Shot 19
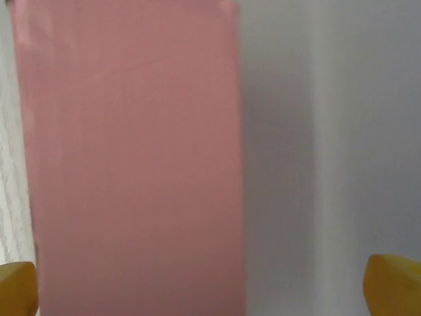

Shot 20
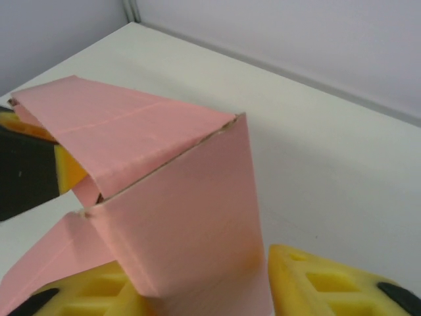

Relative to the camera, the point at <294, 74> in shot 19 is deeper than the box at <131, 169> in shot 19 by 0.100 m.
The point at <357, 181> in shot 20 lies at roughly 0.357 m from the camera.
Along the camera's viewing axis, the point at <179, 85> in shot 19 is 0.066 m out.
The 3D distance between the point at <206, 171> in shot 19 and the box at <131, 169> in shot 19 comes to 0.015 m.
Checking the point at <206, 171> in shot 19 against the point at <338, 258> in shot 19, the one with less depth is the point at <206, 171> in shot 19.
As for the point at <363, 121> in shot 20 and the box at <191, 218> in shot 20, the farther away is the point at <363, 121> in shot 20.
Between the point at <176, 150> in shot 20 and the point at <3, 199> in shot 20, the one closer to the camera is the point at <176, 150> in shot 20.
